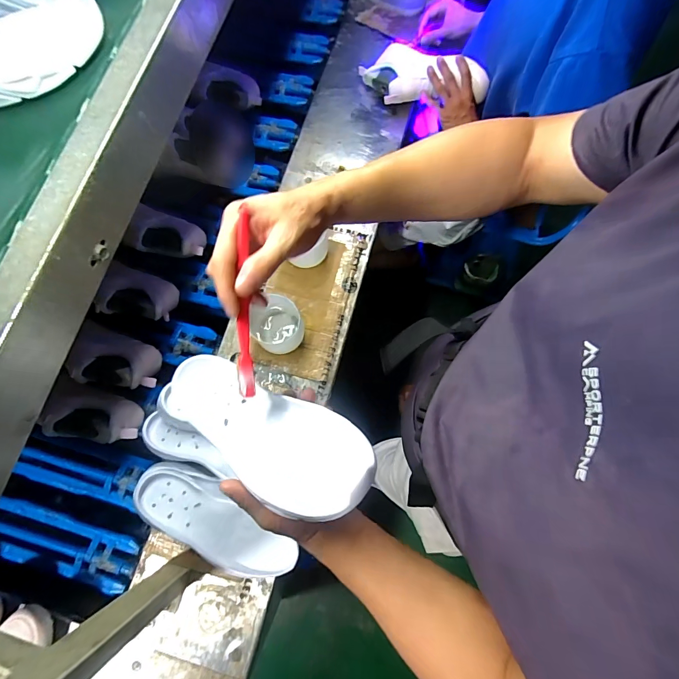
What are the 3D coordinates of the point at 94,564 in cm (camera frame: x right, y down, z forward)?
(-44.2, 40.6, 64.1)

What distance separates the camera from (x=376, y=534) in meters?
0.376

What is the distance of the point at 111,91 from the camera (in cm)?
39.0

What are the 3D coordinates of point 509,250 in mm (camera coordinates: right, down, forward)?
(577, -302, 1202)

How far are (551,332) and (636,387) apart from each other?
81 millimetres

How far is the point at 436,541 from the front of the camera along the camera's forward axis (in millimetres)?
548

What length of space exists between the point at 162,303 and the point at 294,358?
288mm

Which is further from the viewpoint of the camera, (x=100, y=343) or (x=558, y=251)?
(x=100, y=343)

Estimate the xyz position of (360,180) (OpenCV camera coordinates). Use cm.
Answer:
(2.0, -14.8, 33.2)

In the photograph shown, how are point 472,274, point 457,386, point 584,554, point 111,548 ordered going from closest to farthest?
1. point 584,554
2. point 457,386
3. point 111,548
4. point 472,274

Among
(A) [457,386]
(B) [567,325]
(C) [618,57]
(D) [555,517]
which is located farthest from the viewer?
(C) [618,57]

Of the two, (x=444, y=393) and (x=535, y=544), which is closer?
(x=535, y=544)

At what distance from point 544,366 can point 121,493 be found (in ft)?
2.492

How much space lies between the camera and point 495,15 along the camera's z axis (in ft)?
2.181

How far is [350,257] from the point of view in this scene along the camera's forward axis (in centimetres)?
73.6

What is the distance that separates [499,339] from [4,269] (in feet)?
1.540

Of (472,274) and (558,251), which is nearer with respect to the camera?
(558,251)

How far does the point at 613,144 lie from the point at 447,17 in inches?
30.35

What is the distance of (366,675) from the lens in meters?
1.111

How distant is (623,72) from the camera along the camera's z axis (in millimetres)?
505

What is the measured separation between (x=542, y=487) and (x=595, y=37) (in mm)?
606

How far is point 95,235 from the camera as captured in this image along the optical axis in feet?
1.304

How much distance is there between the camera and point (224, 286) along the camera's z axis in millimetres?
300
